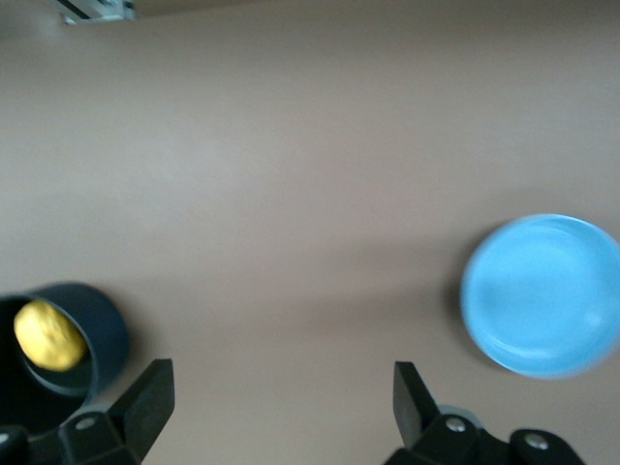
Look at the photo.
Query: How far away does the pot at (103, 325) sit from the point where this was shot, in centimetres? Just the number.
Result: 44.9
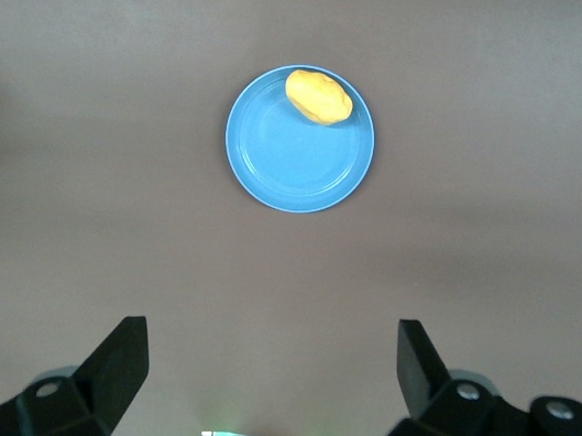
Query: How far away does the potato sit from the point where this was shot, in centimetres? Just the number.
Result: 53.5
